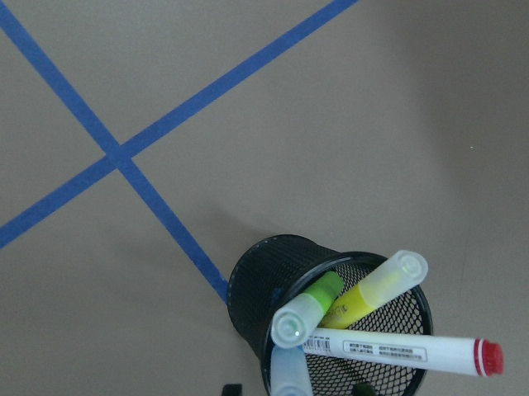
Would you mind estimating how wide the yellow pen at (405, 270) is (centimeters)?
1.5cm.
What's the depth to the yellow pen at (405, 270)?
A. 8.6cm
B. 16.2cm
B.
